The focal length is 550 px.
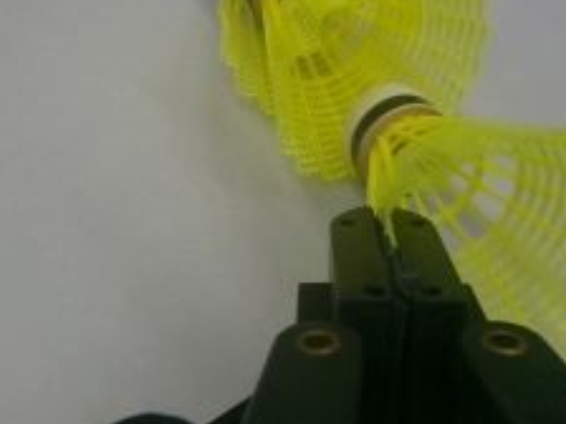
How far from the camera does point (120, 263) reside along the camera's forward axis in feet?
0.459

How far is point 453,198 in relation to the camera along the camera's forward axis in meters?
0.159

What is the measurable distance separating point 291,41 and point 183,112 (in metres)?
0.041

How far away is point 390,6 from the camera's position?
16.1cm

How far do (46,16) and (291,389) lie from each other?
0.170 meters

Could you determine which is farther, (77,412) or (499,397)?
(77,412)

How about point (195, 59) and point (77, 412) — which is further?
point (195, 59)

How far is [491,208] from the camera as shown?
0.527 feet

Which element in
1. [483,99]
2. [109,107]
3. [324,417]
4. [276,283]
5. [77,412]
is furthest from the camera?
[483,99]

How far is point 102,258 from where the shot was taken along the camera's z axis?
0.460 ft

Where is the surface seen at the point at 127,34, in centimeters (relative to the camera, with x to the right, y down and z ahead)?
(-5.1, -5.9, 18.7)

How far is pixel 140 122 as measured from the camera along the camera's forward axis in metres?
0.166

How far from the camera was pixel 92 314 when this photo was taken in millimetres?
132

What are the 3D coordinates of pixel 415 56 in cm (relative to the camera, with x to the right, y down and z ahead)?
(4.1, -4.8, 16.8)

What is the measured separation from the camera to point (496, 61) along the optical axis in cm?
20.2

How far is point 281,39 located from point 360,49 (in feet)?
0.099

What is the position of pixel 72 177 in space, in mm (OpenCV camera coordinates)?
(-56, -9, 153)

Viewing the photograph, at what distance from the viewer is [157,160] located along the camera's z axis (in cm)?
15.9

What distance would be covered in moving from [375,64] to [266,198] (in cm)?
5.7

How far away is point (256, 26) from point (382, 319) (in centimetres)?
12.1

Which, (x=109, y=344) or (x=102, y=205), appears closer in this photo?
(x=109, y=344)

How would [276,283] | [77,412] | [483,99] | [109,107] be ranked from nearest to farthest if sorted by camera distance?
[77,412]
[276,283]
[109,107]
[483,99]

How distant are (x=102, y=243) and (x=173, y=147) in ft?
0.117
